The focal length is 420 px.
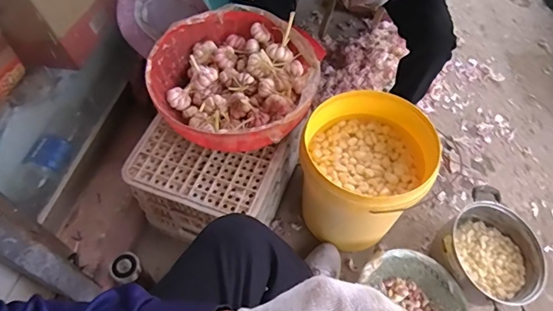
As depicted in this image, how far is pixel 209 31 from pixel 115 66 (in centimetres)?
36.9

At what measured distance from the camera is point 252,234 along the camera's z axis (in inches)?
27.91

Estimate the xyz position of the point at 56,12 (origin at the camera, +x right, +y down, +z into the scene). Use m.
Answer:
(-0.684, -0.444, 1.303)

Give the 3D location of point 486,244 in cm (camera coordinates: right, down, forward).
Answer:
(68.3, 28.9, 136.3)

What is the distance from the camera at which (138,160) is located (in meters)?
1.130

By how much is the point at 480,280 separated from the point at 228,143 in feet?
2.973

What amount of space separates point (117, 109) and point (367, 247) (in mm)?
946

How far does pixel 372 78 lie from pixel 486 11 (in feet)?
3.942

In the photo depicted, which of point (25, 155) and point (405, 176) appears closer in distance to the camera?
point (405, 176)

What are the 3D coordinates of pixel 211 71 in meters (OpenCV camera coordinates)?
(-0.184, -0.237, 1.175)

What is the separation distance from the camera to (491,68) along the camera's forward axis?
202.9 centimetres

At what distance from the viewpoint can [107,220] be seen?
4.148 feet

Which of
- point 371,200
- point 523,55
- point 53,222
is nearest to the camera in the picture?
point 371,200

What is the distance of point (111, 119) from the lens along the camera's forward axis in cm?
140.6

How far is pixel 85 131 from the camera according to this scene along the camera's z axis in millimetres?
1341

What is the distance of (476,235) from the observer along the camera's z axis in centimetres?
138.0

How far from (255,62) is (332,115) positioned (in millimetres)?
268

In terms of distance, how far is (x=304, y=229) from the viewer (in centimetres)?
134.2

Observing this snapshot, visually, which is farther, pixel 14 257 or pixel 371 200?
pixel 371 200

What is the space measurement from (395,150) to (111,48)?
3.146 ft

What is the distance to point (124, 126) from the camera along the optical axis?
4.649 ft

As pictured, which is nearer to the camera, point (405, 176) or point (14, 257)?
point (14, 257)

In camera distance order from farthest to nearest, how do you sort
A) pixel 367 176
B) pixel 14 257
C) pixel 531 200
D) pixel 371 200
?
pixel 531 200
pixel 367 176
pixel 371 200
pixel 14 257
